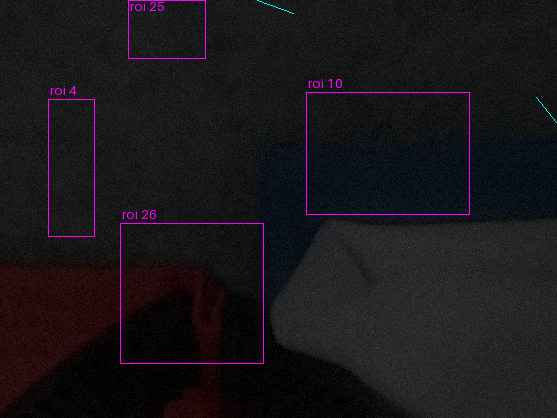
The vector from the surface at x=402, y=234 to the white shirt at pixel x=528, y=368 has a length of 1.1 inches.
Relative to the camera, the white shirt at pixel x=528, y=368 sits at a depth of 4.1 inches.
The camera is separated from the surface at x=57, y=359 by 4.6 inches.
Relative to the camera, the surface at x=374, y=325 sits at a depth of 4.0 inches.
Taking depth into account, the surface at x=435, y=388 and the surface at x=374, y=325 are 0.5 inches apart.
